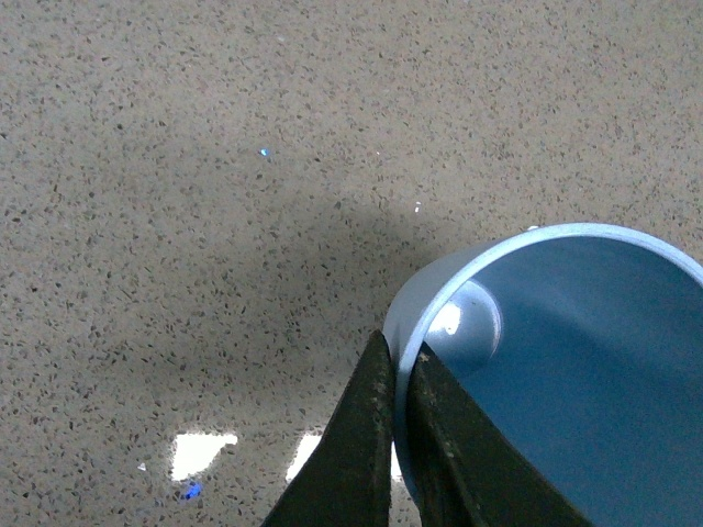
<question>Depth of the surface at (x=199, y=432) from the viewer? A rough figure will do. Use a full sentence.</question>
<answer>The camera is separated from the surface at (x=199, y=432) by 0.19m.</answer>
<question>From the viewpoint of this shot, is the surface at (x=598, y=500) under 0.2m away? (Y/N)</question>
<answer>Y.</answer>
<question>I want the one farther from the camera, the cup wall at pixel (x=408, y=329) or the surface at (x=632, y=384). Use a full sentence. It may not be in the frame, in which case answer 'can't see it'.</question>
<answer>Of the cup wall at pixel (x=408, y=329) and the surface at (x=632, y=384), the one farther from the camera is the surface at (x=632, y=384).</answer>
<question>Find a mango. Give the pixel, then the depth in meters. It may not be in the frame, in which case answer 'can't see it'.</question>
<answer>can't see it</answer>
